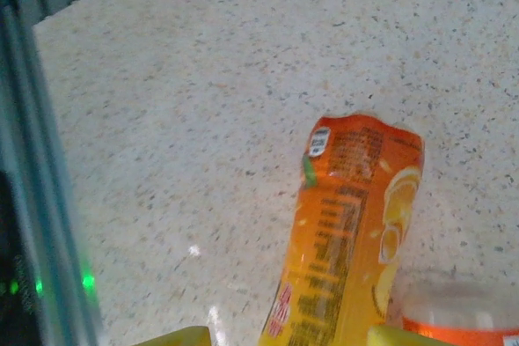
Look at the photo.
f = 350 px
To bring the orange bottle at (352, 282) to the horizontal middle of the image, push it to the left.
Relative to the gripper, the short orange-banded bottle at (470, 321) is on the right.
